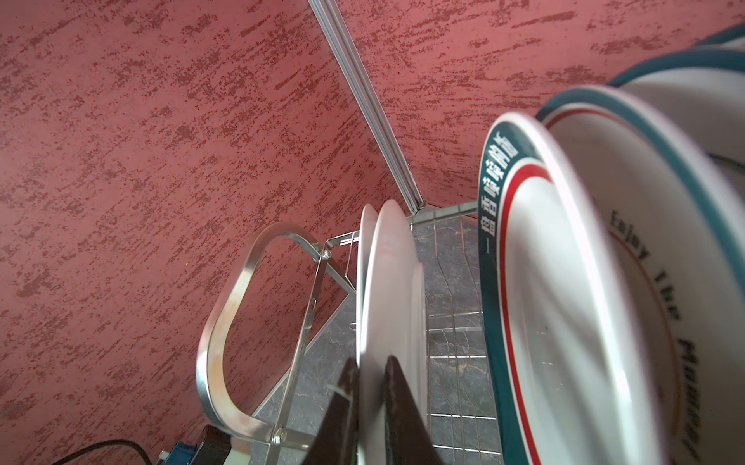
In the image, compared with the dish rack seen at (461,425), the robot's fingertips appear higher.
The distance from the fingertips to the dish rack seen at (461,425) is 0.419 m.
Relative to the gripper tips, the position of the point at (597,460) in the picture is lower.
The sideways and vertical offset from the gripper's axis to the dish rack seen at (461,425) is 0.149 m right and 0.353 m down.
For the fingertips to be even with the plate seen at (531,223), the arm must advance 0.071 m.
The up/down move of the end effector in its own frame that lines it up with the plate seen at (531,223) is 0.022 m up.
